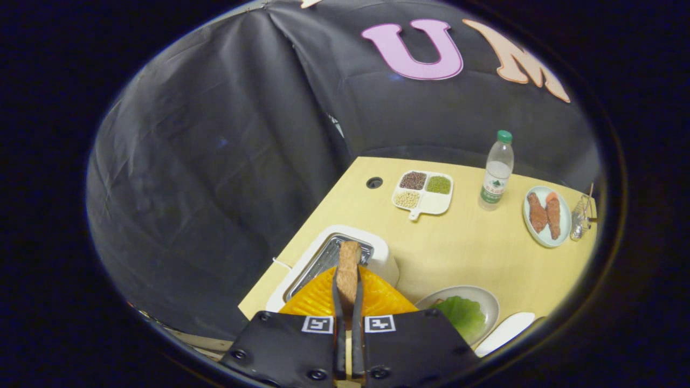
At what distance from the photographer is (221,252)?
54.8 cm

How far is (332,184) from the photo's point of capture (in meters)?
0.817

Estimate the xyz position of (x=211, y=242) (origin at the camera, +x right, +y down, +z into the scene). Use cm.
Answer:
(-54.0, 18.5, 51.5)

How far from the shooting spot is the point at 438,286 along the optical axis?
0.932 feet

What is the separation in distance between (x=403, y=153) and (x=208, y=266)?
3.262ft

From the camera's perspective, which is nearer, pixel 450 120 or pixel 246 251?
pixel 450 120

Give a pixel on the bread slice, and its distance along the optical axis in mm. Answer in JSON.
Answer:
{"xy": [349, 267], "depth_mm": 120}

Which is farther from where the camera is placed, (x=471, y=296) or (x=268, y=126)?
(x=268, y=126)

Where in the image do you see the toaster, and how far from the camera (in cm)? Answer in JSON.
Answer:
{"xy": [385, 253], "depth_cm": 21.6}

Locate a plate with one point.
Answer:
(488, 302)

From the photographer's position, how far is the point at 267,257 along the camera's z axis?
2.296 feet

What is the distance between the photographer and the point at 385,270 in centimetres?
21.9

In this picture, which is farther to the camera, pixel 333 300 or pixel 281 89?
pixel 281 89

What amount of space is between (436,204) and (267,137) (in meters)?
0.629

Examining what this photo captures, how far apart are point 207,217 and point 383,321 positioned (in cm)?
69.0

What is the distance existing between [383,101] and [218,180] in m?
0.670

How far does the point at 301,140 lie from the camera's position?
2.172ft

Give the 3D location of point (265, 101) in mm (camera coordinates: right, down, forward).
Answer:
(-325, -441, 518)

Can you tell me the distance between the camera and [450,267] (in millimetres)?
304

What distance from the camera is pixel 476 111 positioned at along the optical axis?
368mm
